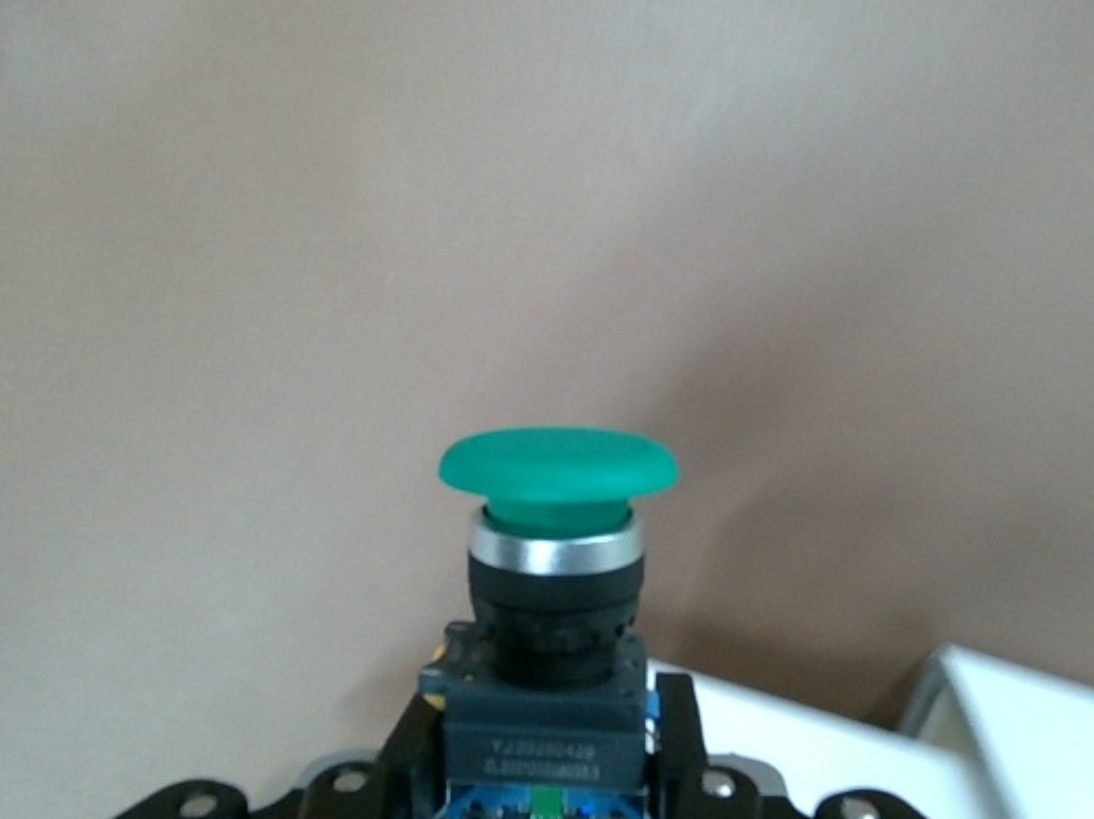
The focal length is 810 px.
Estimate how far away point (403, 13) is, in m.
0.355
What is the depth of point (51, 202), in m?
0.404
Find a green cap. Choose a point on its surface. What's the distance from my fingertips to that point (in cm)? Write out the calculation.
Where the fingertips would meet: pixel (561, 721), depth ≈ 16.4 cm
Green cap: pixel (552, 480), depth ≈ 13.2 cm
Ahead = object depth - fingertip depth = 13.2 - 16.4 = -3.2 cm
Right of the fingertips ≈ 0.1 cm
Down from the fingertips ≈ -5.1 cm
Straight-line distance = √(ahead² + right² + down²) = √((-3.2)² + 0.1² + (-5.1)²) = 6.0 cm
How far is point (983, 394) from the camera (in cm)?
37.8
